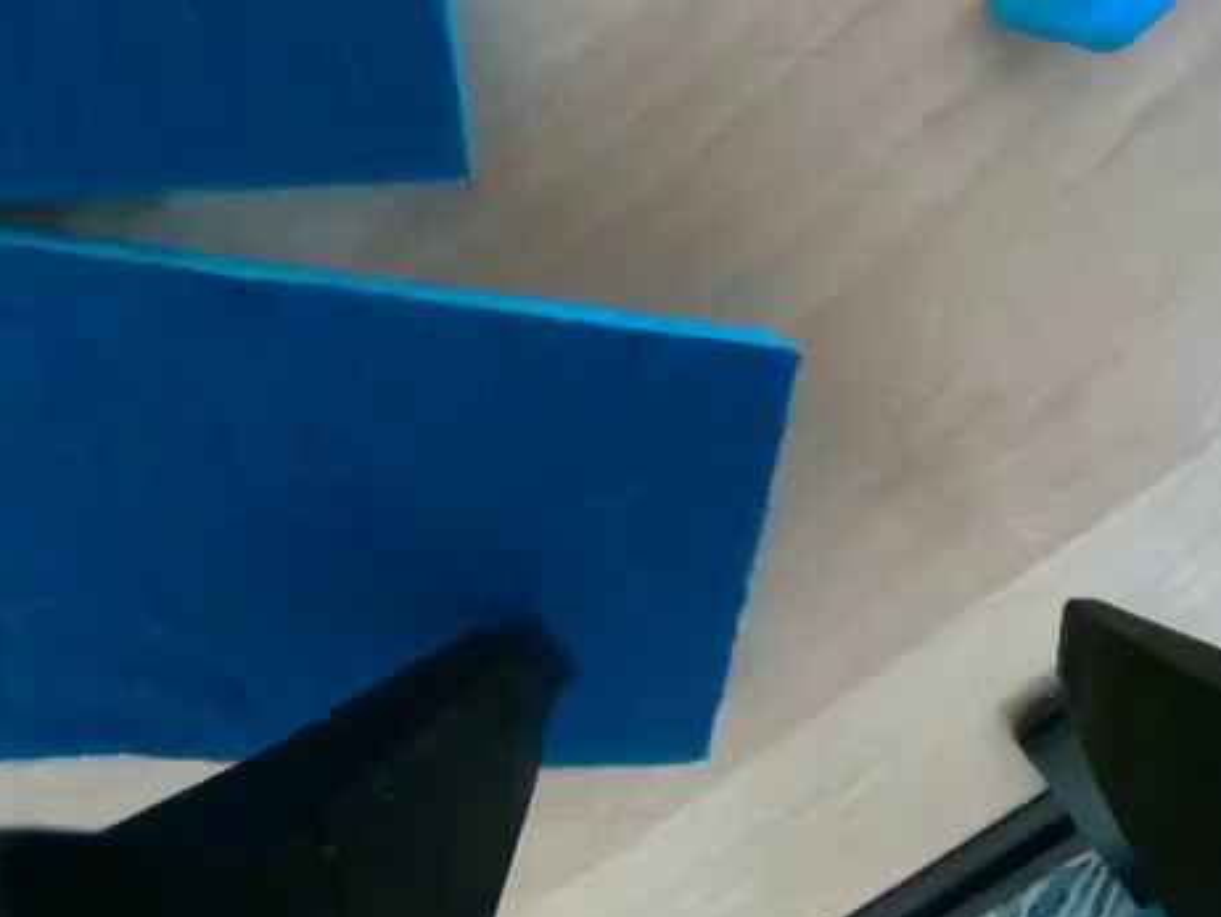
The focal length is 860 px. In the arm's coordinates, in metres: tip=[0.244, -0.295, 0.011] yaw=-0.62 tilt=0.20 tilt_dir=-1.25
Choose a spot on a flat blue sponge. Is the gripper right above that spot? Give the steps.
Flat blue sponge: pixel (318, 476)
Spot straight below the gripper: (758, 541)
Gap right in the image ≈ -0.056 m
Gap up in the image ≈ 0.023 m
Image right, in the arm's axes = (cos(yaw), sin(yaw)) = (cos(-0.62), sin(-0.62)) = (0.814, -0.581)
Image up, in the arm's axes = (-sin(yaw), cos(yaw)) = (0.581, 0.814)
Move = gap right · image right + gap up · image up = -0.056 · (0.814, -0.581) + 0.023 · (0.581, 0.814) = (-0.032, 0.051) m
Goal = tip + move = (0.244, -0.295) + (-0.032, 0.051) = (0.212, -0.244) m
Distance to move = √((-0.032)² + 0.051²) = 0.060 m
Lined up (within 0.02 m)? 0.060 ≥ 0.02, so no
